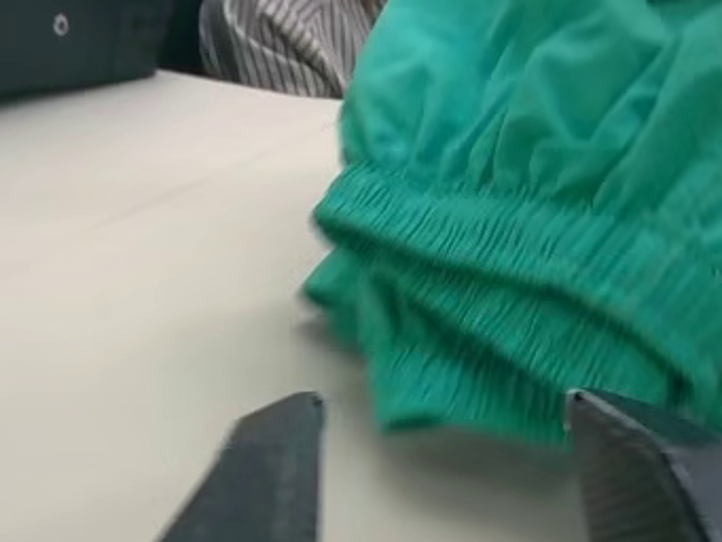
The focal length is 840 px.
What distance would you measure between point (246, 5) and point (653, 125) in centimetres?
71.1

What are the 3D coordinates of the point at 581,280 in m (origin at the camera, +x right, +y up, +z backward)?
(0.057, -0.003, -0.216)

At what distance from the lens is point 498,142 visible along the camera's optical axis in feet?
0.852

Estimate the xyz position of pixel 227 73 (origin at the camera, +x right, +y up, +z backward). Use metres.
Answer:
(-0.136, 0.199, -0.867)

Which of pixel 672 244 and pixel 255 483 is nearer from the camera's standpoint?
pixel 255 483

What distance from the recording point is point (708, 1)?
9.84 inches

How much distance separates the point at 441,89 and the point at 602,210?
0.235 feet

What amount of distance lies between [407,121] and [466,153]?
0.027 meters

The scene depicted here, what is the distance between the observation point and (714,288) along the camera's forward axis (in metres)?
0.216

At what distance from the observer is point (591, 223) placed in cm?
23.4

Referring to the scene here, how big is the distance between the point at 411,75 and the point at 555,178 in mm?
66

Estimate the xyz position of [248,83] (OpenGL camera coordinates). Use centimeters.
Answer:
(-11.6, 19.2, -88.1)

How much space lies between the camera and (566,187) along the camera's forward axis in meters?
0.245

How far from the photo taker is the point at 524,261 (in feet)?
0.762

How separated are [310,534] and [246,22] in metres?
0.859

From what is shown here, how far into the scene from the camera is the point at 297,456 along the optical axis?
76mm

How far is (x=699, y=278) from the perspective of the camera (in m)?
0.216

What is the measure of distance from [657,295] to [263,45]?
0.733 m

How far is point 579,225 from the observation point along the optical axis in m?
0.235
